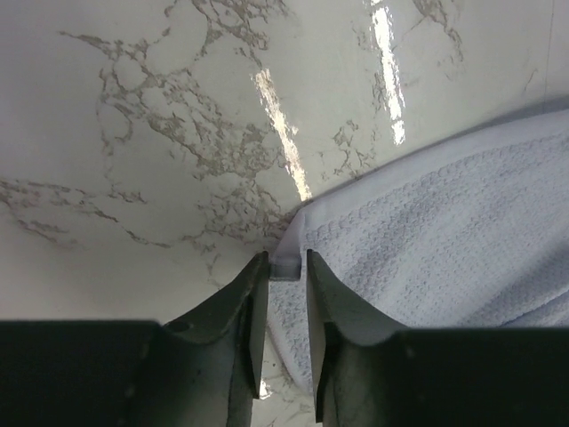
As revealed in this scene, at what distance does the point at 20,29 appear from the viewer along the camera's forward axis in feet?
0.307

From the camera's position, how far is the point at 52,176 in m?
0.111

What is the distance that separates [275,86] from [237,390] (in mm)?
100

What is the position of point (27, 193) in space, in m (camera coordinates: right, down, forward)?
(-0.084, -0.007, 0.110)

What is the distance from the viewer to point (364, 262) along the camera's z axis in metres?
0.177

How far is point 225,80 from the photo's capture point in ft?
0.391

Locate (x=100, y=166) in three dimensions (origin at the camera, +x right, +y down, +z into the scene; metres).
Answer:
(-0.063, -0.016, 0.115)

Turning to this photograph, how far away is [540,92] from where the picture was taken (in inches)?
7.18

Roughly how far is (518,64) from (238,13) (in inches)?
5.52

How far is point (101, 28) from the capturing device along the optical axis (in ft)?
0.329

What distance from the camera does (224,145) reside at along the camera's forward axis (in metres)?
0.129

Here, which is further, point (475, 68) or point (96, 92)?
point (475, 68)

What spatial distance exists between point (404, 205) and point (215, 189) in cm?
9.3

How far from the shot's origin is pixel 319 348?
0.096 metres

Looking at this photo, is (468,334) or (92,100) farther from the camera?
(92,100)

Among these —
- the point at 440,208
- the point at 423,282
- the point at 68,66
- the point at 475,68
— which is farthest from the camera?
the point at 423,282

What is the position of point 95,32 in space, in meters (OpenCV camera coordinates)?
(-0.056, -0.053, 0.100)

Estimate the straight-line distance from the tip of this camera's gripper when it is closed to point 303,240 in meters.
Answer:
0.013

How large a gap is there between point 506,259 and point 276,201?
0.174 meters

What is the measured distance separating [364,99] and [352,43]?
0.073 ft

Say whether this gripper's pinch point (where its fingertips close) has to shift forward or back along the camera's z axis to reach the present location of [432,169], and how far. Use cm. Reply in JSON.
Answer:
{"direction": "forward", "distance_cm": 2.1}

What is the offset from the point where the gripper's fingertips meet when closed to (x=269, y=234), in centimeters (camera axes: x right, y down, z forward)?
(-0.7, -1.0, 0.4)

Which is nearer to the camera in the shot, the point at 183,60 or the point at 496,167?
the point at 183,60

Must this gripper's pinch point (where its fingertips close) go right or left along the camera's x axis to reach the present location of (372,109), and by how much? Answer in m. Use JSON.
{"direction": "right", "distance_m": 0.037}

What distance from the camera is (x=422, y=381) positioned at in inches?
1.26

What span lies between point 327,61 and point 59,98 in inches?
3.56

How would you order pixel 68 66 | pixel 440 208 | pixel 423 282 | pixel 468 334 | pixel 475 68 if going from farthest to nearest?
1. pixel 423 282
2. pixel 440 208
3. pixel 475 68
4. pixel 68 66
5. pixel 468 334
